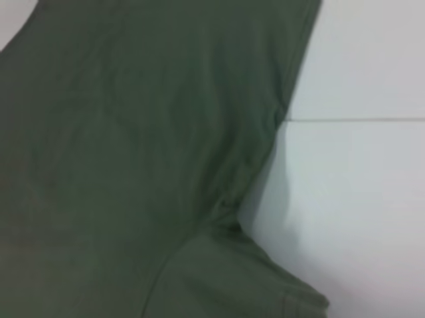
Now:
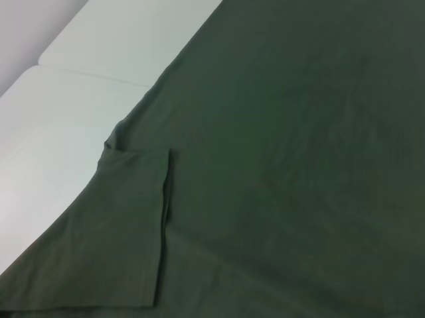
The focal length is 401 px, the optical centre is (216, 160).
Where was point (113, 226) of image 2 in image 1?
out of view
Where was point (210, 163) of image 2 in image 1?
out of view
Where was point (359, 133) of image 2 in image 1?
[103, 125]
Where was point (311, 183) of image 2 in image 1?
[65, 169]
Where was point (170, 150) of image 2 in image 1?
out of view
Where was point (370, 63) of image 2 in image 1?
[115, 75]
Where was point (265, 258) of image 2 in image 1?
[24, 235]
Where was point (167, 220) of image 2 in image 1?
out of view
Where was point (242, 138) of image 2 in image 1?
[15, 148]
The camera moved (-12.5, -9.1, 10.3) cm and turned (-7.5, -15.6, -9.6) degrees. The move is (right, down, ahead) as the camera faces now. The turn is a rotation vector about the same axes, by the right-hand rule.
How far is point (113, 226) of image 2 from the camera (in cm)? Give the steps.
Match in image 1: out of view, so can't triangulate
Depth ≈ 44.6 cm
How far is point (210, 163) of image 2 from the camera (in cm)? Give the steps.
Match in image 1: out of view, so can't triangulate
Depth ≈ 44.6 cm
